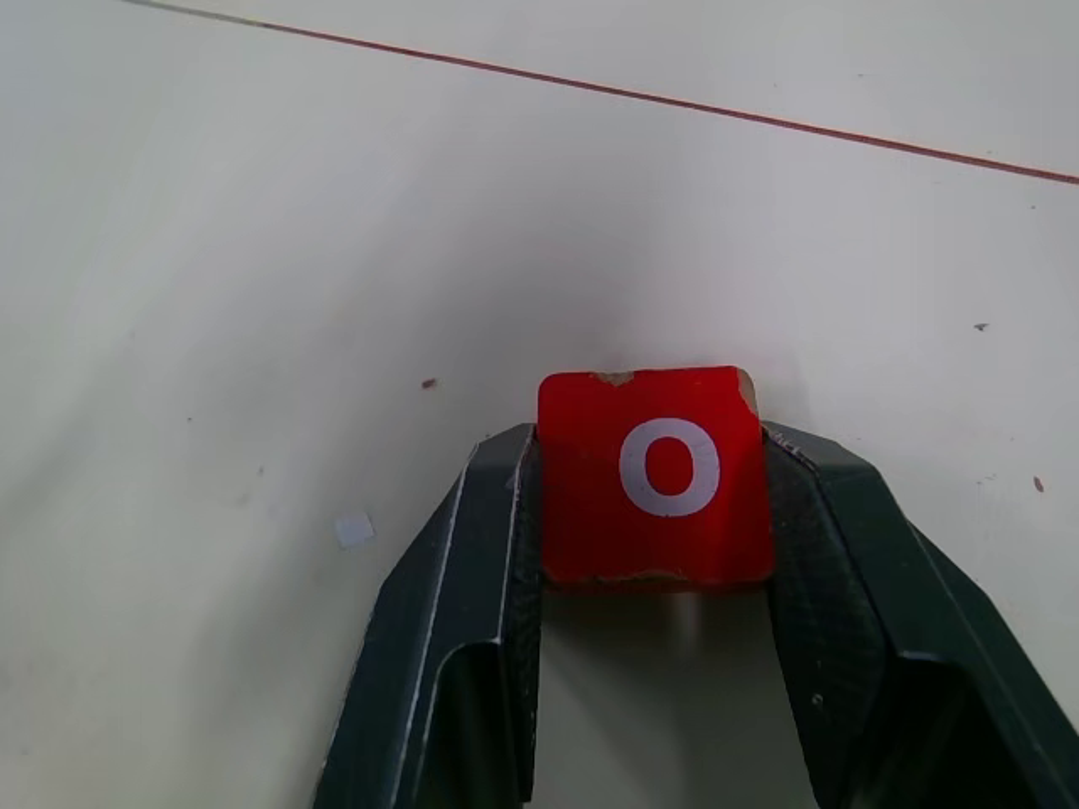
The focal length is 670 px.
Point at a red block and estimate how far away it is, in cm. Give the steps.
Location: (653, 454)
Edges: (651, 371), (659, 589)
Apparent span = √((659 − 651)² + (589 − 371)²) = 218 px
Actual span ≈ 3.2 cm
Depth = focal length × actual span ÷ apparent span = 670 × 3.2 ÷ 218 = 9.8 cm
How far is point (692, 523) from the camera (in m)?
0.089
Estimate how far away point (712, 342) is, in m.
0.115
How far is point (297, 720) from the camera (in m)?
0.092
